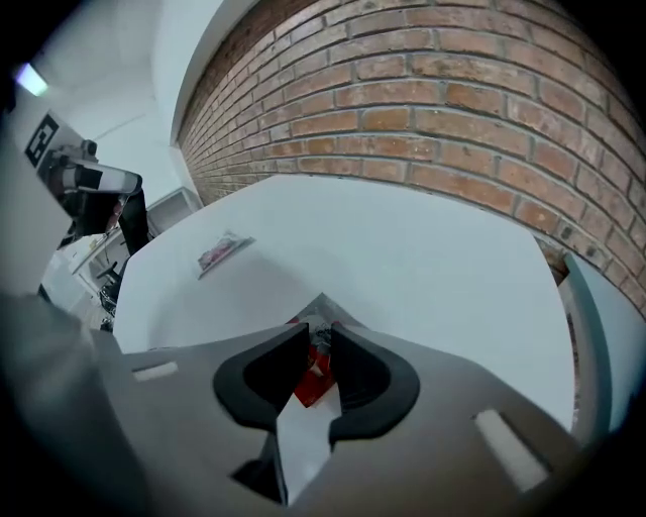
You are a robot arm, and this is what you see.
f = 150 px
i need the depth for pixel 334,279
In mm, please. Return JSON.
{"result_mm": 150}
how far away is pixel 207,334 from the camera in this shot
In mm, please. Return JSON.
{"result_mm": 113}
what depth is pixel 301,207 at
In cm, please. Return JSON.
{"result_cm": 28.6}
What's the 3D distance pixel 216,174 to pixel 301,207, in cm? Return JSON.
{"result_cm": 125.8}
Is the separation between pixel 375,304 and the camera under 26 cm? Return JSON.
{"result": true}
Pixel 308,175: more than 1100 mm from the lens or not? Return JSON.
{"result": false}
